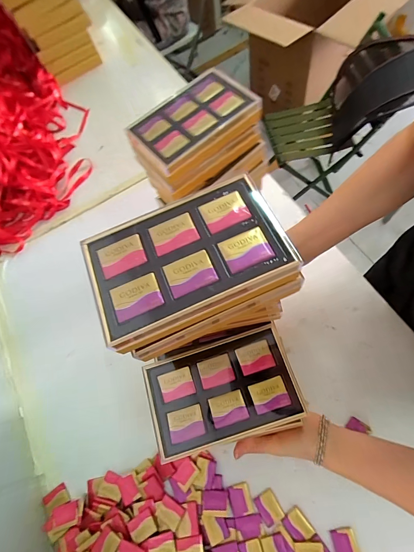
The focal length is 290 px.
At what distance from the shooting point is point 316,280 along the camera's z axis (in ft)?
1.836

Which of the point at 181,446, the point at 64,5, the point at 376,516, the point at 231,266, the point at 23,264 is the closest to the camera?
the point at 231,266

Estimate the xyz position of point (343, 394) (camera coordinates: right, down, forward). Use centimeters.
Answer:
(23.8, 20.6, 50.7)

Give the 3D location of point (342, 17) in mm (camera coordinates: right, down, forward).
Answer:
(573, -1093, 1228)

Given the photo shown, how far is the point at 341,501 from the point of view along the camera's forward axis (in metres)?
0.445

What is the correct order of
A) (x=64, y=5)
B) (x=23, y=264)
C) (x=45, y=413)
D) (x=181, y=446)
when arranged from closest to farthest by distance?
(x=181, y=446), (x=45, y=413), (x=23, y=264), (x=64, y=5)

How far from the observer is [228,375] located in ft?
1.108

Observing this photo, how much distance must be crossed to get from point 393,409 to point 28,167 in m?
0.988

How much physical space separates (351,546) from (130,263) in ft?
1.673

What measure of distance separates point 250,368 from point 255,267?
0.154 meters

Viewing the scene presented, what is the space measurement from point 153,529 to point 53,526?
0.174 metres

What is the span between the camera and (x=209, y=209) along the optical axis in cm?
26.0

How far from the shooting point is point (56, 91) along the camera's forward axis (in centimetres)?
92.7

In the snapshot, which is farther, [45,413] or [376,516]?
[45,413]

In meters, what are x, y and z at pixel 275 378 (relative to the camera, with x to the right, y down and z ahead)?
(0.078, 0.117, 0.330)

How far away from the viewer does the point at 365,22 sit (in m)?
1.297

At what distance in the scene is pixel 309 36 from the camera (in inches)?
48.81

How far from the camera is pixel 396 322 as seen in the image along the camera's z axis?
0.526 m

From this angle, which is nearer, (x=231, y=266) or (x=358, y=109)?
(x=231, y=266)

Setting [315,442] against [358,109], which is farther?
[358,109]

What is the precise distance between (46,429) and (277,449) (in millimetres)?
453

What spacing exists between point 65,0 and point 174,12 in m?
0.857

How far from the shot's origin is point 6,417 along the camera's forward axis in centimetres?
54.8
